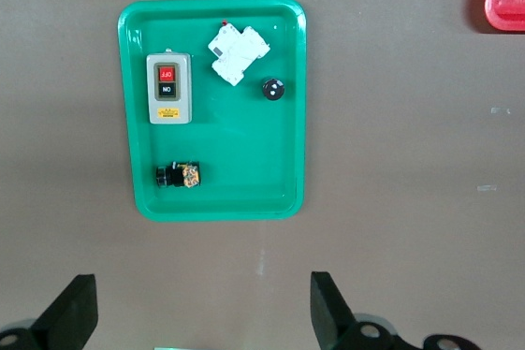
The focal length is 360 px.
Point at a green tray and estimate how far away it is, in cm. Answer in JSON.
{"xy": [245, 138], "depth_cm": 56.9}
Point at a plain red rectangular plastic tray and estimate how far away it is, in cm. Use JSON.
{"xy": [504, 0], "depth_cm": 50.8}
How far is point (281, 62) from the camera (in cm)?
53.8
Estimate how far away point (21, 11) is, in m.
0.528
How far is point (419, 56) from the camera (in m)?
0.534
